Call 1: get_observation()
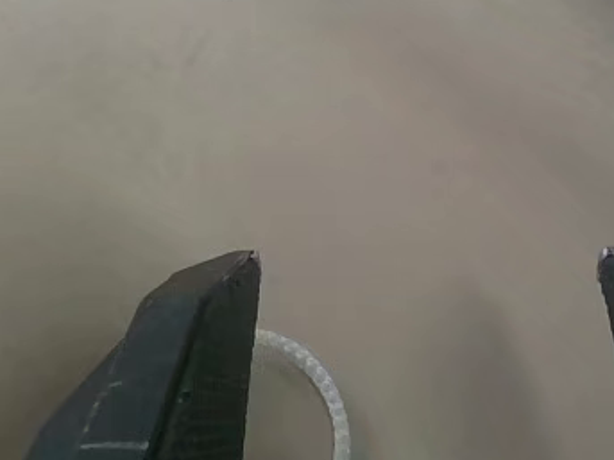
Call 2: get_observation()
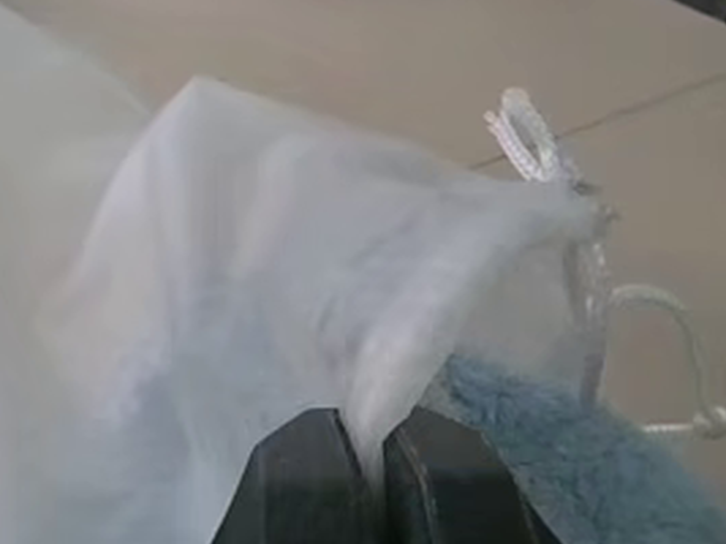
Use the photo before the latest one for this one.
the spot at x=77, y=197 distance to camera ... 4.8 inches.
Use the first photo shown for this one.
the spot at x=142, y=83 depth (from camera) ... 5.6 inches.
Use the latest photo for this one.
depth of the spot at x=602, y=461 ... 5.2 inches.
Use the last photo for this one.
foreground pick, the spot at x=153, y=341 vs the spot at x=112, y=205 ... The spot at x=153, y=341.
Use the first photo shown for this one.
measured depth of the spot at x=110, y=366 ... 2.8 inches.
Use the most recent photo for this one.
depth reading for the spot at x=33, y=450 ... 4.6 inches.
